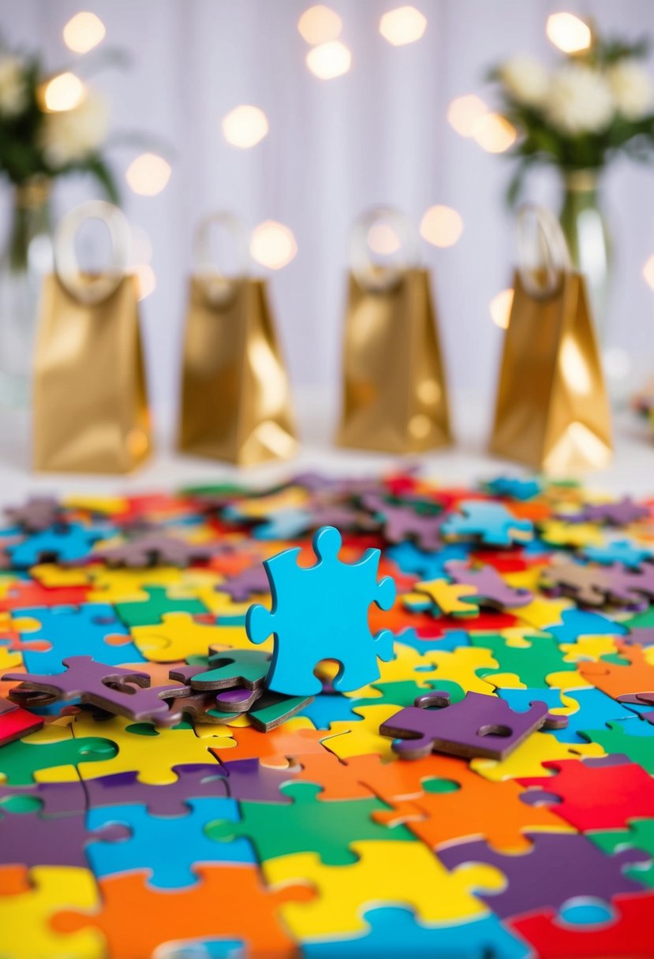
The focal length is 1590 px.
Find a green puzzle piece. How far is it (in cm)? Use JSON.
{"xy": [308, 825], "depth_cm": 30.5}
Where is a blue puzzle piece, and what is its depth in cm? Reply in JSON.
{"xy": [323, 618], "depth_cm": 35.4}
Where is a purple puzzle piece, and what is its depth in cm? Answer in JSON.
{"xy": [548, 871], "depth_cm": 29.1}
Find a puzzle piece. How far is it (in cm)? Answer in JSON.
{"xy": [377, 886], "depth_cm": 28.7}
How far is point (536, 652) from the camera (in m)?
0.383
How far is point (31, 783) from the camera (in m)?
0.318
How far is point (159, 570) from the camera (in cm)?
44.6
